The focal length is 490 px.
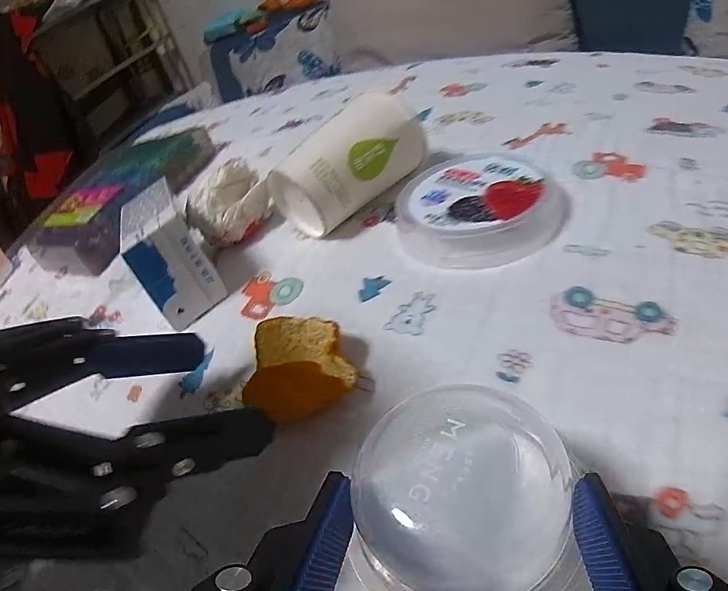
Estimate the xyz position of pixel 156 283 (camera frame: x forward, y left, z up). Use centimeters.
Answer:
(27.1, 12.2, 1.0)

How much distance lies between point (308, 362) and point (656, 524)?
5.46 inches

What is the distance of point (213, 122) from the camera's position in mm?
679

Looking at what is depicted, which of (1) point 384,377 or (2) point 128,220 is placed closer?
(1) point 384,377

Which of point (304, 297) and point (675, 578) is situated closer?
point (675, 578)

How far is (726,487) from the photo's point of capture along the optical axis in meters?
0.118

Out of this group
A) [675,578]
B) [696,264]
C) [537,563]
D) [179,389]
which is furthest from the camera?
[179,389]

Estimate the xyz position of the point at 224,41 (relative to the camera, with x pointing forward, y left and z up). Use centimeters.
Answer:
(152.6, 52.7, 89.7)

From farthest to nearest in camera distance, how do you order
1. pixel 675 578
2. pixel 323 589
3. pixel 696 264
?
pixel 696 264 > pixel 323 589 > pixel 675 578

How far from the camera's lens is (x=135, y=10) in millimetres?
1709

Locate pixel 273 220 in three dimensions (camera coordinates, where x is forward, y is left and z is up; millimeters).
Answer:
(350, 66, 55)

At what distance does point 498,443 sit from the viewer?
12.7 centimetres

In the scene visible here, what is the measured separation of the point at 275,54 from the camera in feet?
4.400

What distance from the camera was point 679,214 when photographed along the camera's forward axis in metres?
0.219

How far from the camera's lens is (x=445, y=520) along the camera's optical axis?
11.6 centimetres

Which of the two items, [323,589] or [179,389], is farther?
[179,389]

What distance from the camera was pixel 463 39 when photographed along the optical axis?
1017mm

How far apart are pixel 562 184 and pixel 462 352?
0.446 ft

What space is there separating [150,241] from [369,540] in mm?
209

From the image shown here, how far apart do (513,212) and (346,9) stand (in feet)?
3.818

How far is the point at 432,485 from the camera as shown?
4.85 inches

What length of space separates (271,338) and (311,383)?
0.030 metres

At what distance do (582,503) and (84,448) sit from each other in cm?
13.6
